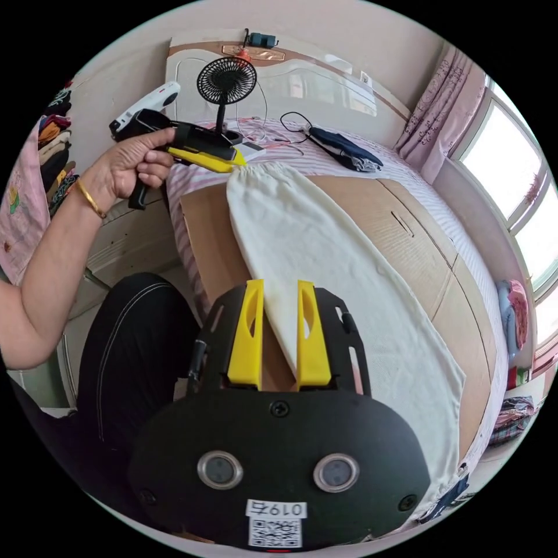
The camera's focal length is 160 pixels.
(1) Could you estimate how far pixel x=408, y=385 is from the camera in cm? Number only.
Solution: 25.1
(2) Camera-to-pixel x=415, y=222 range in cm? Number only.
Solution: 62.7
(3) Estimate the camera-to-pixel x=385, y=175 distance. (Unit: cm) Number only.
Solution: 86.4
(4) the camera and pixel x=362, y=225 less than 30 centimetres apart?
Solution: No
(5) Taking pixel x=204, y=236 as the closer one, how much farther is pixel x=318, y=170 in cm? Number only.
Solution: 28.1
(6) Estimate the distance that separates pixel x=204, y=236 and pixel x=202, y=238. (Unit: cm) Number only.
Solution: 0.5
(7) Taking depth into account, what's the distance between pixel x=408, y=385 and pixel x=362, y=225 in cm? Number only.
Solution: 47.5
